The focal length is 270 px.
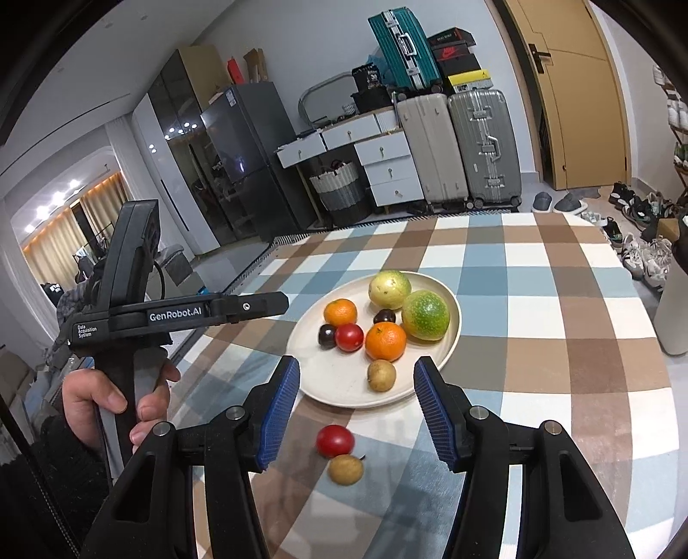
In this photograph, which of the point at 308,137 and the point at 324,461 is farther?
the point at 308,137

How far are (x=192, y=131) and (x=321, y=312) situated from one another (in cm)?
277.6

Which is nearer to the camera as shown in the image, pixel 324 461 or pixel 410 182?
pixel 324 461

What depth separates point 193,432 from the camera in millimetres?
69

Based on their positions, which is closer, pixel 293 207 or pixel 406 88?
pixel 406 88

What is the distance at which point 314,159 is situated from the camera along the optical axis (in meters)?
2.045

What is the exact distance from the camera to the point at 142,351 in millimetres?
145

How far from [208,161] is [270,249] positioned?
1196mm

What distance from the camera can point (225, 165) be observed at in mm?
1971

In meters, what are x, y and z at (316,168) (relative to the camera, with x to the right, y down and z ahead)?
(-0.355, -1.133, 2.101)

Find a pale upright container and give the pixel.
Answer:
(677, 309)

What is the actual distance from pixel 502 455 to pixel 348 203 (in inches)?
77.11

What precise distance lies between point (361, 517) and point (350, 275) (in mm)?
355

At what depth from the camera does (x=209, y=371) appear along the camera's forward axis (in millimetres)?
360

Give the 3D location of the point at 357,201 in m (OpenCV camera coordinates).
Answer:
(0.005, -0.720, 1.879)

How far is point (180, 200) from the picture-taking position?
2.551m

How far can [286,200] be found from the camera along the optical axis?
202.2 cm

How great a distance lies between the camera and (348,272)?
0.450 m
